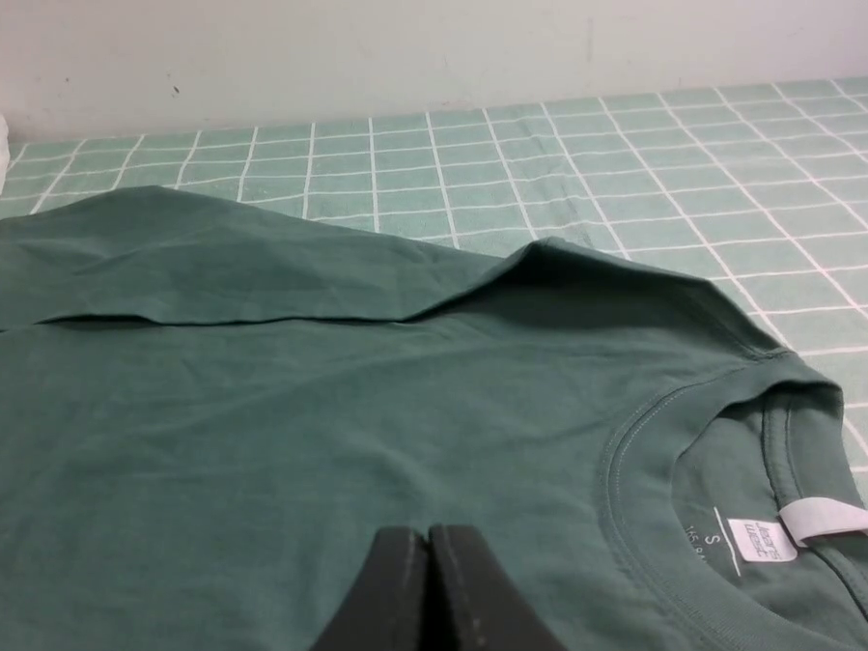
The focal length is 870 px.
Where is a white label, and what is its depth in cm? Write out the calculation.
Location: (764, 547)
Endpoints: (734, 539), (792, 542)
Size in pixels = √((792 − 734)² + (542 − 539)²) = 58 px
Actual size ≈ 2.0 cm
Distance = focal length × actual size / size in pixels = 870 × 2.0 / 58 = 30.0 cm
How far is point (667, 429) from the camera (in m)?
0.376
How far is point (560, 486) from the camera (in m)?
0.351
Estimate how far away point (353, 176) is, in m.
0.640
